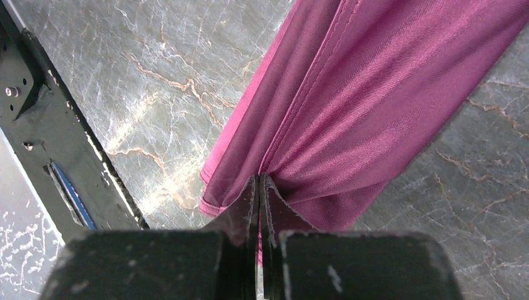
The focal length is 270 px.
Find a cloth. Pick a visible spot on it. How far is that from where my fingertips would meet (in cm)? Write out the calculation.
Where the fingertips would meet: at (260, 181), depth ≈ 15.0 cm
Cloth: at (373, 67), depth ≈ 12.5 cm
Ahead = object depth - fingertip depth = 12.5 - 15.0 = -2.5 cm
Right of the fingertips ≈ 5.3 cm
Down from the fingertips ≈ -5.6 cm
Total distance = sqrt(ahead^2 + right^2 + down^2) = sqrt((-2.5)^2 + 5.3^2 + (-5.6)^2) = 8.1 cm
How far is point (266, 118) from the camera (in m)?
0.147
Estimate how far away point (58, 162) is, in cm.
26.0
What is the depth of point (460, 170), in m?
0.123
